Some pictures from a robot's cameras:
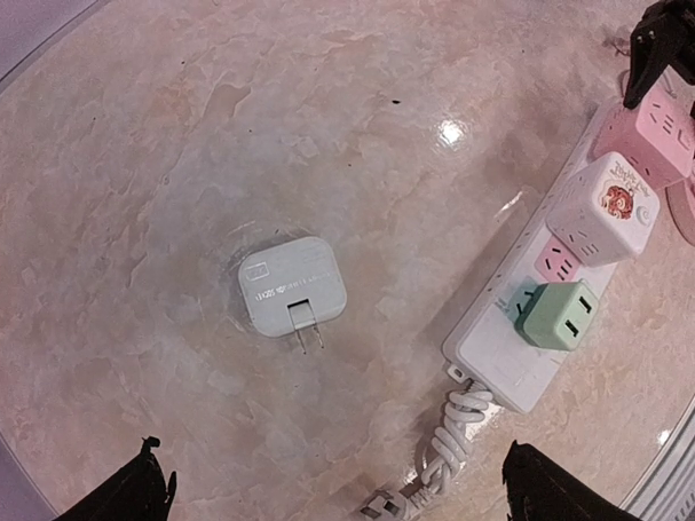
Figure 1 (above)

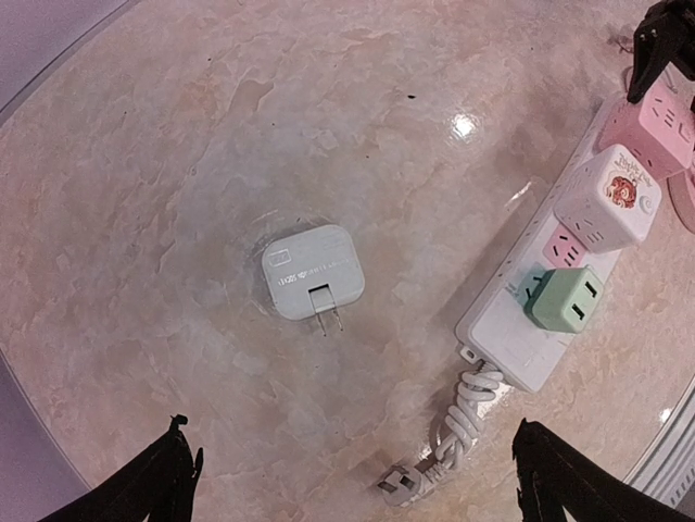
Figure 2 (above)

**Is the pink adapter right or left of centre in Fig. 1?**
right

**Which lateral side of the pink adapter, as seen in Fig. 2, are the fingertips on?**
left

